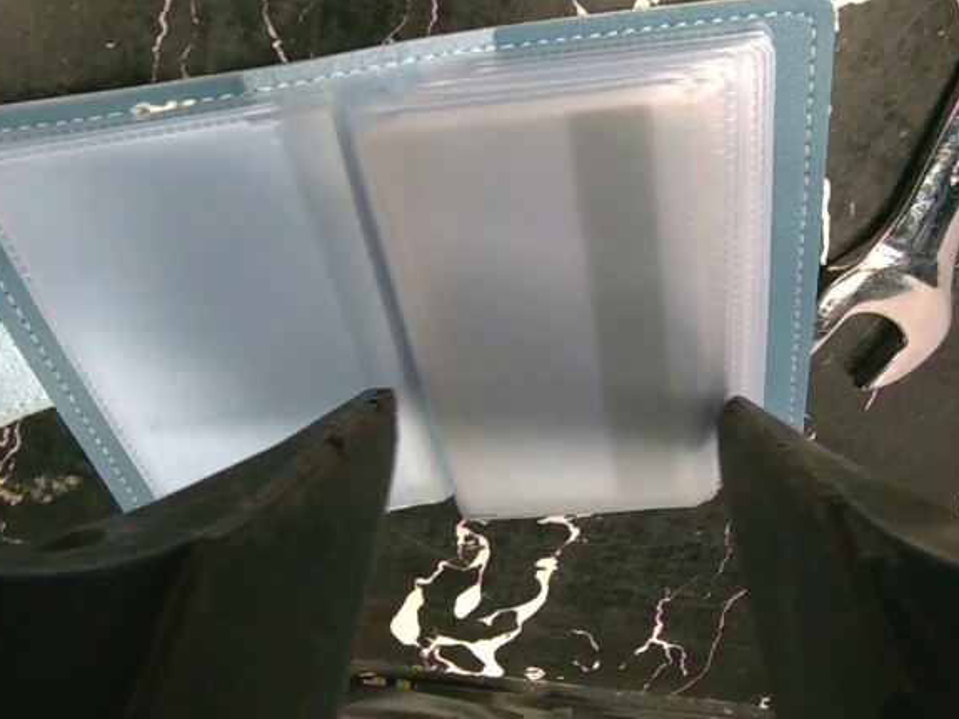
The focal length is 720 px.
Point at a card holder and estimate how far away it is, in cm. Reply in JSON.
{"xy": [481, 219], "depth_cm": 11.9}
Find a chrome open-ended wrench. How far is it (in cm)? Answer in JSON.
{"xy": [893, 286], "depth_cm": 15.5}
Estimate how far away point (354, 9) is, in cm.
12.2
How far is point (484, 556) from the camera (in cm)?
19.8
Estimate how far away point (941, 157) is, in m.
0.141
